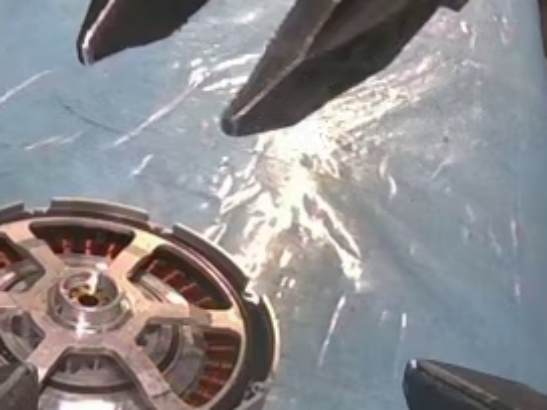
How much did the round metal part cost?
The photo can't show what the round metal part cost.
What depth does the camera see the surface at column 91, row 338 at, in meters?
~0.182 m
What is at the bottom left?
It is a round, spoked metal part with copper-coloured windings, which looks like part of a motor.
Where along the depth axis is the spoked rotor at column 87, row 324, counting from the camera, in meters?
~0.184 m
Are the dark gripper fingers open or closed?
Open, spread apart
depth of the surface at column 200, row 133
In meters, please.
~0.341 m
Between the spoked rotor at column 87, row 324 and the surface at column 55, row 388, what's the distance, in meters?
~0.020 m
